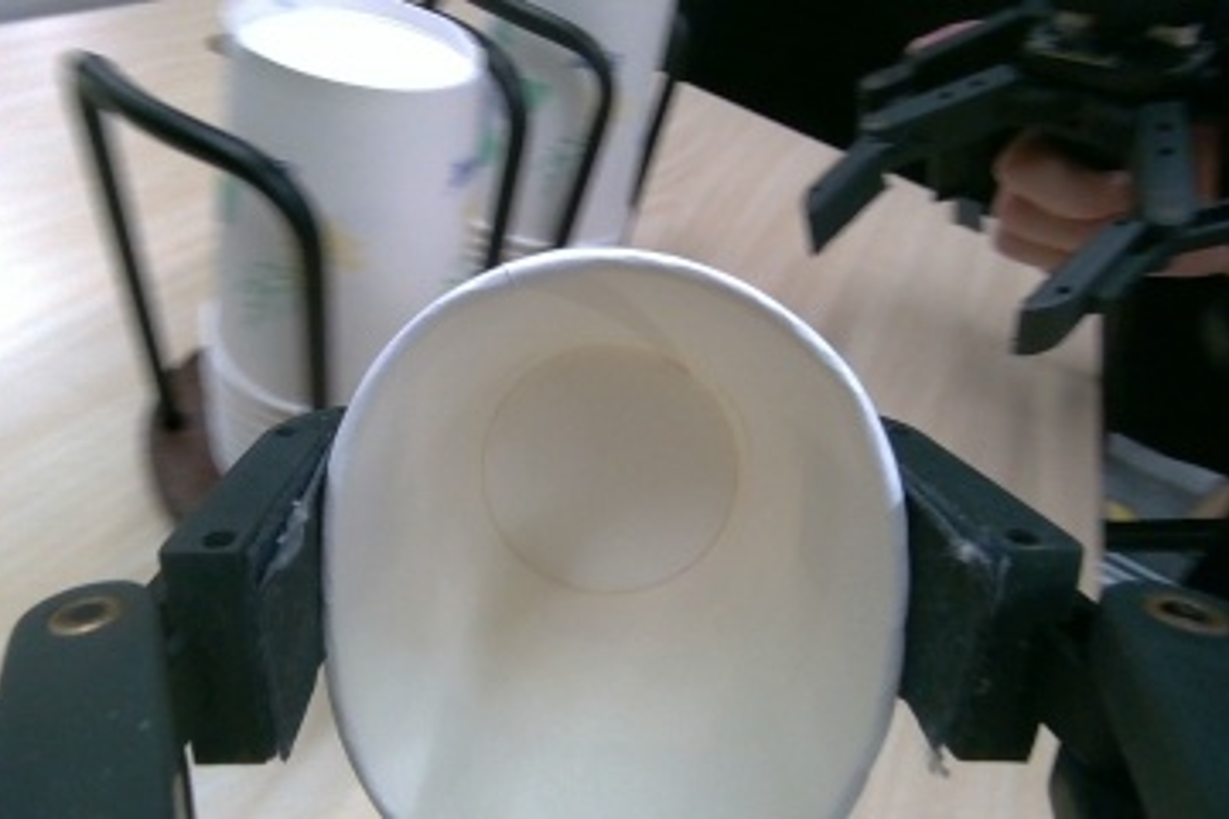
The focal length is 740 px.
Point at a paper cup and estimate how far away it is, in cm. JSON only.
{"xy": [619, 585], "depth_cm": 11.7}
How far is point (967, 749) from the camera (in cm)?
7.0
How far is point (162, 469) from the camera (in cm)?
21.6
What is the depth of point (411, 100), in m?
0.141
